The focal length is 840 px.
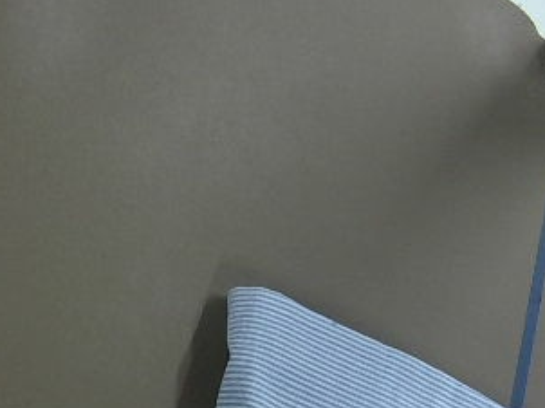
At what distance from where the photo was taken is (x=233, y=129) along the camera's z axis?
391 mm

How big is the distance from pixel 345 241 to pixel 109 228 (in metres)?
0.131

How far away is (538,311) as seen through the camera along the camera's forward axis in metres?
0.500

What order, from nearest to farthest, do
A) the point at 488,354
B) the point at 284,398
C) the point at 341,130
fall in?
1. the point at 284,398
2. the point at 341,130
3. the point at 488,354

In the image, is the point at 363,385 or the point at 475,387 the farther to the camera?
the point at 475,387

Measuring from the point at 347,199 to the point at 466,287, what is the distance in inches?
3.58

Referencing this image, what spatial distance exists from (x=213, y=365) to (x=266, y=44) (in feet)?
0.520

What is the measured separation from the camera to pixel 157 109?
0.366 meters

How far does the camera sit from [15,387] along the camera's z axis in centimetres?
29.6

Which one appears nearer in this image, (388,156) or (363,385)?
(363,385)

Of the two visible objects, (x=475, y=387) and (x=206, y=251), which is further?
(x=475, y=387)

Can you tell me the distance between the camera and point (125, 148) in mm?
351

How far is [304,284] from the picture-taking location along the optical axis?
397 mm

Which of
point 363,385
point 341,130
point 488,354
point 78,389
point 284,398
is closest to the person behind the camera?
point 78,389

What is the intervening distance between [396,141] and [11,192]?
22.0cm

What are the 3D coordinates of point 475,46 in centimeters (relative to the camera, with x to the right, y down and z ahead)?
(11.6, -9.0, 51.8)

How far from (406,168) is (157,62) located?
0.154 metres

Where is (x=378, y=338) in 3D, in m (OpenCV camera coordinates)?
(0.051, 0.066, 0.419)

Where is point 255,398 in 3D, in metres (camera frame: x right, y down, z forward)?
(-0.007, 0.080, 0.345)

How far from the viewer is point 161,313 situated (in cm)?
34.3

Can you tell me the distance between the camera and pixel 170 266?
13.84 inches

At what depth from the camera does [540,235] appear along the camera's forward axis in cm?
51.8
